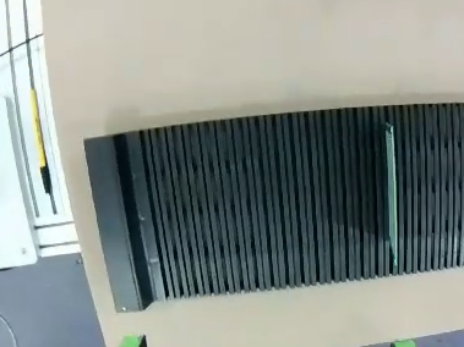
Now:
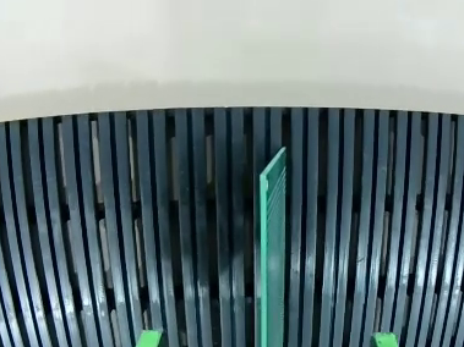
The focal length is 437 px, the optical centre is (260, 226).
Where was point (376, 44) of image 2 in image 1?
[418, 74]
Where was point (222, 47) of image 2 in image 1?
[351, 81]
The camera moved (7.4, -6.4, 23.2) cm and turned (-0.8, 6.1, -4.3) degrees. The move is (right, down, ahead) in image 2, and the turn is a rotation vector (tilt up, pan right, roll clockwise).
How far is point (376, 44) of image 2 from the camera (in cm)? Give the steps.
Same point in image 1: (418, 74)
Lens distortion: too large to triangulate
Depth by eye ≈ 19.1 cm
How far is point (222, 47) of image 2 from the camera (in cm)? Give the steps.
Same point in image 1: (351, 81)
Lens distortion: too large to triangulate
Depth by eye ≈ 18.4 cm
